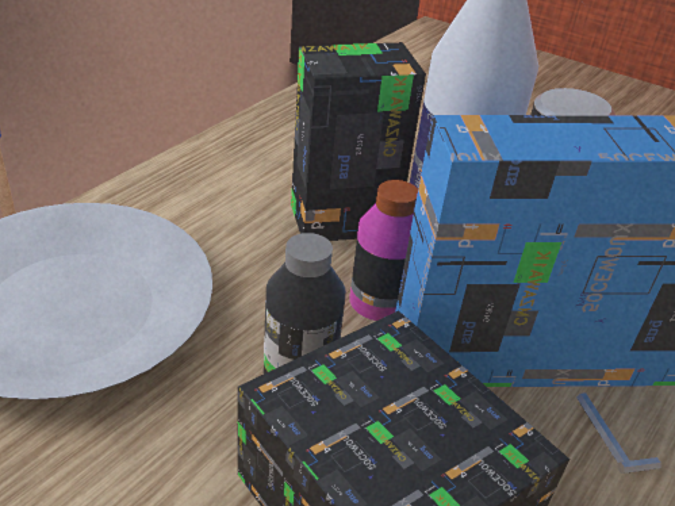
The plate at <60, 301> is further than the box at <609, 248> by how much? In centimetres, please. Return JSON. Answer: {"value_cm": 9.8}
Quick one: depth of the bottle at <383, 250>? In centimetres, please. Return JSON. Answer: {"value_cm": 55.9}
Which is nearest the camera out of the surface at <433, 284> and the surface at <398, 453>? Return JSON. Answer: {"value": "surface at <398, 453>"}
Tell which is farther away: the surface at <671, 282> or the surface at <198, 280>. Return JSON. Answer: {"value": "surface at <198, 280>"}
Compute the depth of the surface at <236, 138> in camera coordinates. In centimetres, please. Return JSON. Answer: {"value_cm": 81.6}
